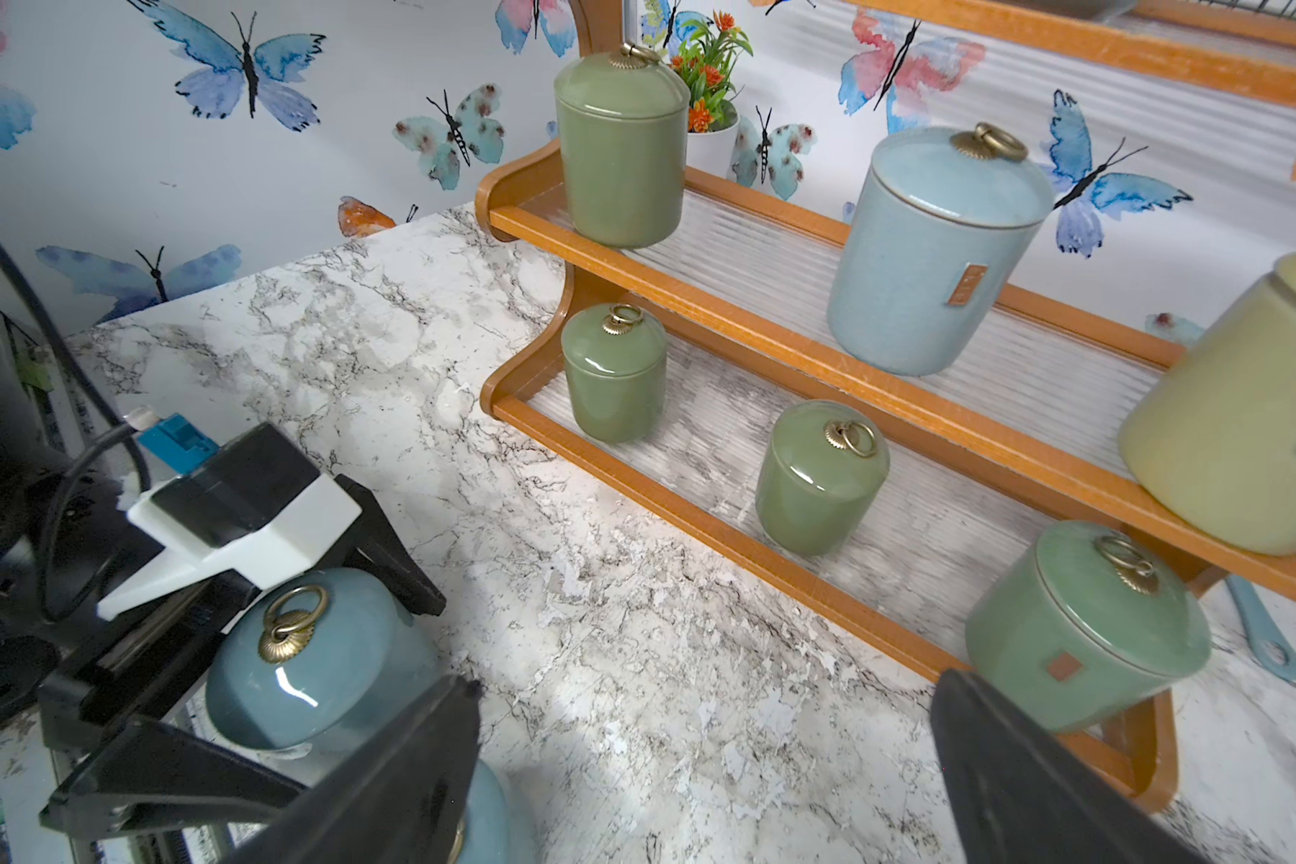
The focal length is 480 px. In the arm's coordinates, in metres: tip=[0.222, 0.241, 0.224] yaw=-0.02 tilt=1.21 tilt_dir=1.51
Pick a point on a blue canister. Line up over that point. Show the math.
Blue canister: pixel (957, 199)
Spot straight below the gripper: (658, 832)
Offset right in the picture ≈ 0.104 m
Offset up in the picture ≈ 0.171 m
Picture right, in the arm's axes = (cos(yaw), sin(yaw)) = (cos(-0.02), sin(-0.02)) = (1.000, -0.020)
Picture up, in the arm's axes = (-sin(yaw), cos(yaw)) = (0.020, 1.000)
Move = offset right × picture right + offset up × picture up = 0.104 × (1.000, -0.020) + 0.171 × (0.020, 1.000) = (0.107, 0.169) m
Goal = tip + move = (0.222, 0.241) + (0.107, 0.169) = (0.329, 0.410) m
Length of the move = √(0.107² + 0.169²) = 0.200 m
Lined up before the move (within 0.02 m)? 0.200 ≥ 0.02, so no
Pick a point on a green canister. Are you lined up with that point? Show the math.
Green canister: pixel (823, 472)
Spot straight below the gripper: (658, 832)
Offset right in the picture ≈ 0.085 m
Offset up in the picture ≈ 0.149 m
Picture right, in the arm's axes = (cos(yaw), sin(yaw)) = (cos(-0.02), sin(-0.02)) = (1.000, -0.020)
Picture up, in the arm's axes = (-sin(yaw), cos(yaw)) = (0.020, 1.000)
Move = offset right × picture right + offset up × picture up = 0.085 × (1.000, -0.020) + 0.149 × (0.020, 1.000) = (0.088, 0.147) m
Goal = tip + move = (0.222, 0.241) + (0.088, 0.147) = (0.310, 0.388) m
Length of the move = √(0.088² + 0.147²) = 0.171 m
Lined up (within 0.02 m)? 0.171 ≥ 0.02, so no
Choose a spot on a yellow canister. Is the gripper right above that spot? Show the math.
Yellow canister: pixel (1250, 442)
Spot straight below the gripper: (658, 832)
Offset right in the picture ≈ 0.211 m
Offset up in the picture ≈ 0.094 m
Picture right, in the arm's axes = (cos(yaw), sin(yaw)) = (cos(-0.02), sin(-0.02)) = (1.000, -0.020)
Picture up, in the arm's axes = (-sin(yaw), cos(yaw)) = (0.020, 1.000)
Move = offset right × picture right + offset up × picture up = 0.211 × (1.000, -0.020) + 0.094 × (0.020, 1.000) = (0.213, 0.090) m
Goal = tip + move = (0.222, 0.241) + (0.213, 0.090) = (0.435, 0.331) m
Length of the move = √(0.213² + 0.090²) = 0.231 m
Lined up (within 0.02 m)? 0.231 ≥ 0.02, so no
